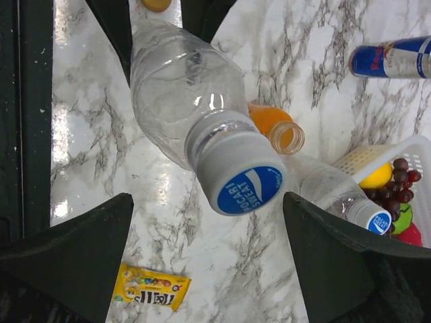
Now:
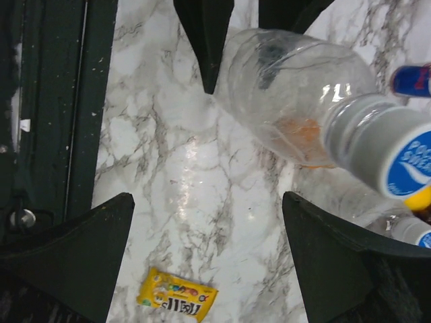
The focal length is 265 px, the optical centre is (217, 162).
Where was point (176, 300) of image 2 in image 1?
[149, 292]
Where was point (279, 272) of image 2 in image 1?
[250, 255]
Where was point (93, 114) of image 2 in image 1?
[42, 111]
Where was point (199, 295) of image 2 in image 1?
[172, 285]
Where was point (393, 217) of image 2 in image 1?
[349, 199]
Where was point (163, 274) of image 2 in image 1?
[134, 268]
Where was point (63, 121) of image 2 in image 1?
[7, 120]
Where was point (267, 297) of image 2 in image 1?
[240, 280]
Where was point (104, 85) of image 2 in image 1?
[50, 78]
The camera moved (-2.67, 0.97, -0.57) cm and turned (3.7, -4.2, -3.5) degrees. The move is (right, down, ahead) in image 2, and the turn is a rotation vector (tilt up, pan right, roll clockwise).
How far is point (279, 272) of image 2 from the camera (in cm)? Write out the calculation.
In image 1: (250, 255)
Lens distortion: small
With the camera's turn undone = (250, 255) rotated by (-3.7, 4.2, 3.5) degrees = (265, 278)
Shift in x = 265 − 279 = -14 px
Pixels from centre = 265 − 217 = 48 px
Depth = (focal length × move right − pixels from centre × move ahead) ÷ shift = (265 × (-2.67) − 48 × (-0.57)) ÷ (-14) = (-707.55 − (-27.36)) ÷ (-14) = -680.19 ÷ (-14) = 48.6 cm
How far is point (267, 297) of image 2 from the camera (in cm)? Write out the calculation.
In image 1: (240, 280)
Lens distortion: small
With the camera's turn undone = (240, 280) rotated by (-3.7, 4.2, 3.5) degrees = (253, 304)
Shift in x = 253 − 267 = -14 px
Pixels from centre = 253 − 217 = 36 px
Depth = (focal length × move right − pixels from centre × move ahead) ÷ shift = (265 × (-2.67) − 36 × (-0.57)) ÷ (-14) = (-707.55 − (-20.52)) ÷ (-14) = -687.03 ÷ (-14) = 49.1 cm
